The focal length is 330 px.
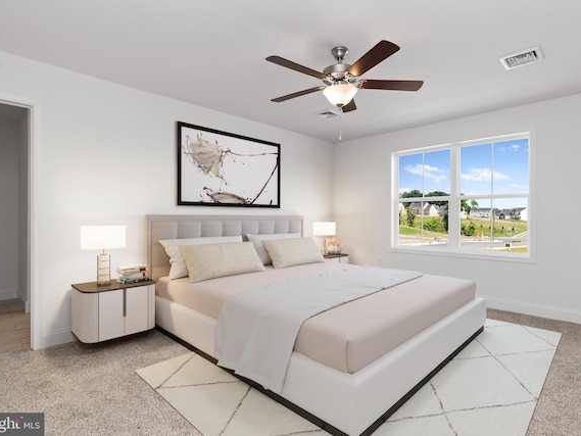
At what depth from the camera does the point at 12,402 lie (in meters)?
2.19

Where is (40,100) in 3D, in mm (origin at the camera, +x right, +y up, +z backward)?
(-2242, 1053, -3053)

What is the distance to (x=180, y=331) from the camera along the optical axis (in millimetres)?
3132

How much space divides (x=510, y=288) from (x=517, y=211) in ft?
3.25

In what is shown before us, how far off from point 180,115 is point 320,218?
113 inches

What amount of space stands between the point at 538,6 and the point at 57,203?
160 inches

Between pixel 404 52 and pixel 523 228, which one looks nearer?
pixel 404 52

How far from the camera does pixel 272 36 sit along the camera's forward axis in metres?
2.50

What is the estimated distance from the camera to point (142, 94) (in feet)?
12.1

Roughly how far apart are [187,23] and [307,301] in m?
2.16

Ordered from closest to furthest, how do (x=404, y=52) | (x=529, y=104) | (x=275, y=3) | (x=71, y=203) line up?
(x=275, y=3), (x=404, y=52), (x=71, y=203), (x=529, y=104)

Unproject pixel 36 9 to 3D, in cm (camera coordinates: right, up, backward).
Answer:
(-168, 138, -225)

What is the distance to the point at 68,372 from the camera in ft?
8.61

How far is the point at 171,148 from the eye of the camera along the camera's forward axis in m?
3.91

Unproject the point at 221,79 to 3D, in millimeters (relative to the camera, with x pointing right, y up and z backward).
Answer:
(-684, 1373, -3311)

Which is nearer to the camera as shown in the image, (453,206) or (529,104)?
(529,104)

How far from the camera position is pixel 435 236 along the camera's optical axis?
16.3 ft

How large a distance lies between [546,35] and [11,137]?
6.30 meters

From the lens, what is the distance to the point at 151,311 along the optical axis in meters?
3.28

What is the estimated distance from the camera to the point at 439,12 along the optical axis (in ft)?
7.08

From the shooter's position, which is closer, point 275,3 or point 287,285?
point 275,3

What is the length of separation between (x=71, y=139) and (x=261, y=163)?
2.32 meters

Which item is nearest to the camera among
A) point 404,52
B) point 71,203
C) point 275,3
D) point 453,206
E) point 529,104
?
point 275,3
